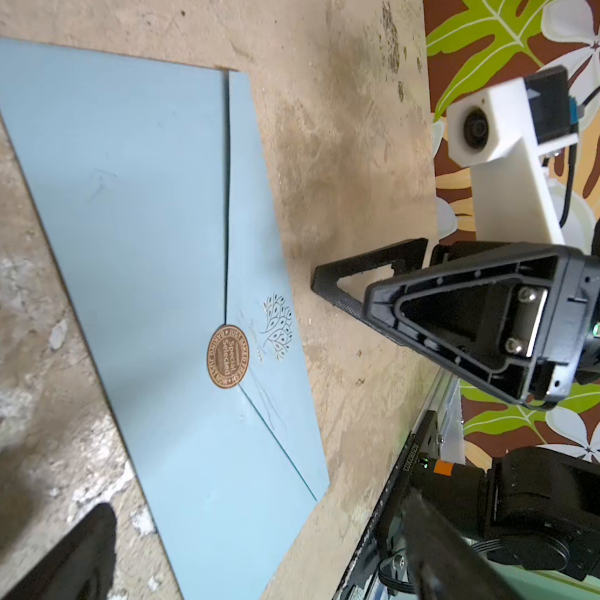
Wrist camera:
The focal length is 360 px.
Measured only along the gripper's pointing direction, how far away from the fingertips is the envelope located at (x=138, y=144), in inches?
3.0 in
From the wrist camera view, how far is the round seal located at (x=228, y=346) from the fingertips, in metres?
0.079 m
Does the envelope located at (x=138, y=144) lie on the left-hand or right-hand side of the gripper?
Left
